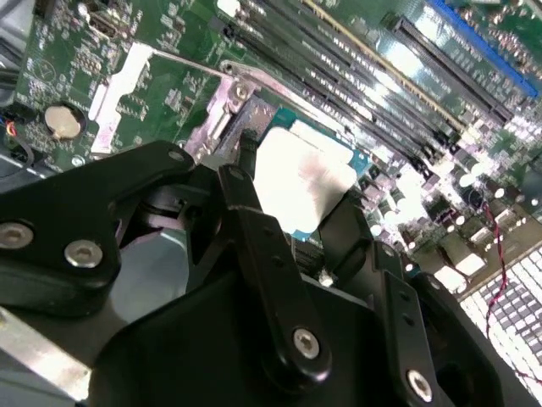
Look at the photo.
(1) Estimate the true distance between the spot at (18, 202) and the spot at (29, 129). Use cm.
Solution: about 17.8 cm
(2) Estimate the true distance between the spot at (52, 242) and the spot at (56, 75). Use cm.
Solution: about 16.9 cm
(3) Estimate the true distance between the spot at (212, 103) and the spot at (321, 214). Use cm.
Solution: about 8.5 cm
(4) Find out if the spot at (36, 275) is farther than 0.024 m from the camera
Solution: yes
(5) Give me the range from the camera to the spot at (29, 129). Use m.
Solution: about 0.204 m
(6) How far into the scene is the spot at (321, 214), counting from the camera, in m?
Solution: about 0.154 m
